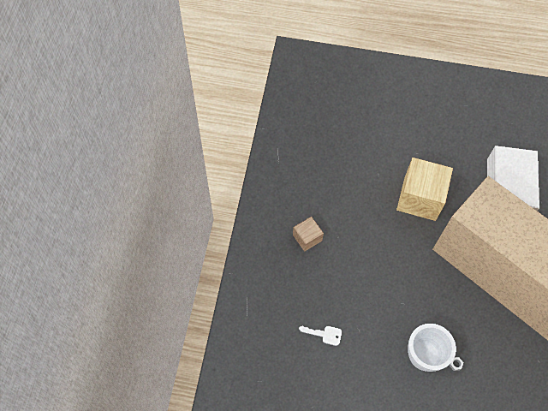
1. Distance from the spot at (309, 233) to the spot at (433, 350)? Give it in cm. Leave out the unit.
19.3
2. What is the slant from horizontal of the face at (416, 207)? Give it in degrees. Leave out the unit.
90
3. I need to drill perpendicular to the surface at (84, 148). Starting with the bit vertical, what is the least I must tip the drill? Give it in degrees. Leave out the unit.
90
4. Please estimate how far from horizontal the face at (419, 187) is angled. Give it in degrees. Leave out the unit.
0
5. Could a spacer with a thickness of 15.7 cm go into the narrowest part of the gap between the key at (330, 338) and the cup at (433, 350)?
No.
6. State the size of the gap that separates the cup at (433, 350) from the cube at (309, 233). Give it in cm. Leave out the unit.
15.3
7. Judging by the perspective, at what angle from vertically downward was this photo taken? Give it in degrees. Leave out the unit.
26
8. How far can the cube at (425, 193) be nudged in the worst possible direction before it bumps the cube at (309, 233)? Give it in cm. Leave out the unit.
10.3
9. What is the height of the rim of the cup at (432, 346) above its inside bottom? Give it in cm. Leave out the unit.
3.6
